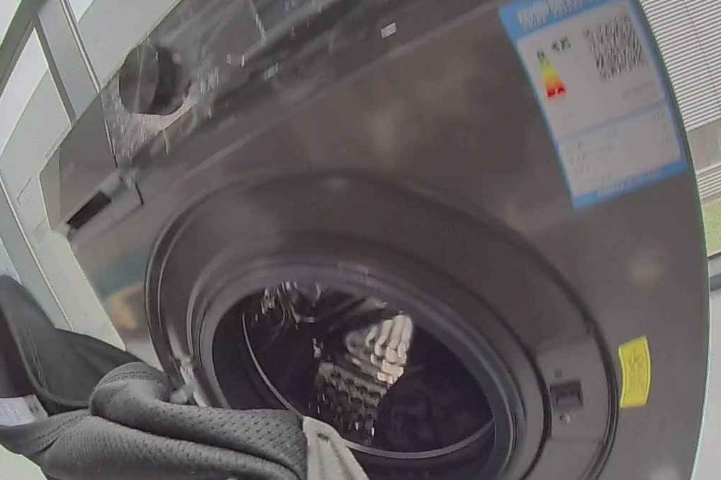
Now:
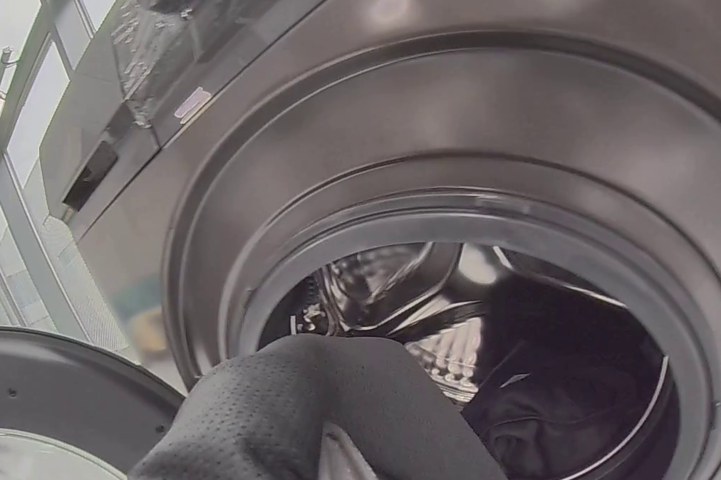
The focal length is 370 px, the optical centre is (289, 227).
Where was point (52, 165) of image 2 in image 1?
[52, 189]
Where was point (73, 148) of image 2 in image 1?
[72, 181]
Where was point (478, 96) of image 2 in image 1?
[338, 207]
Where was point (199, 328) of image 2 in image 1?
[171, 318]
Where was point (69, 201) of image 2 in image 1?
[71, 222]
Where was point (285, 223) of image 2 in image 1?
[228, 263]
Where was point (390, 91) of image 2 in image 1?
[287, 196]
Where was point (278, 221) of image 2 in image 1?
[224, 261]
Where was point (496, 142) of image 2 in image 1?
[350, 234]
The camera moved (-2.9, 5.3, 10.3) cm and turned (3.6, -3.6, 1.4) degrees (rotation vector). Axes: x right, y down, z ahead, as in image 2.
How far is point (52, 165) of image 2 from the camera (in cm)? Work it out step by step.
Match in image 1: (52, 189)
Lens distortion: too large to triangulate
Depth ≈ 33.3 cm
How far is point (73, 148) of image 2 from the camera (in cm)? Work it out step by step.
Match in image 1: (72, 181)
Lens distortion: too large to triangulate
Depth ≈ 29.5 cm
